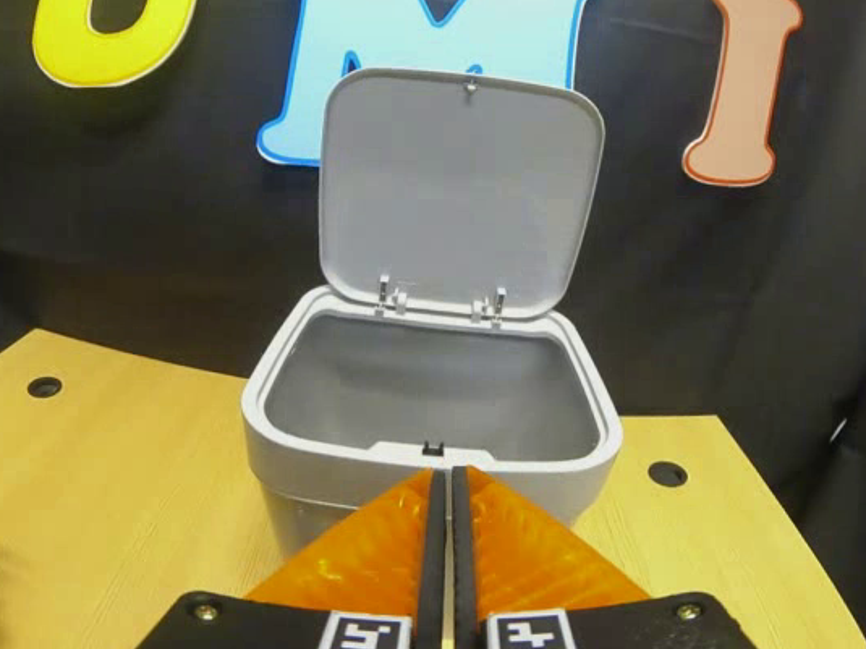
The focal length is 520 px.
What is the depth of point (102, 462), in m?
0.441
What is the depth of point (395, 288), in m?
0.389
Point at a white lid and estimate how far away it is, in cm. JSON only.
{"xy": [462, 167], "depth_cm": 34.6}
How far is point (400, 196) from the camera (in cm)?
35.6
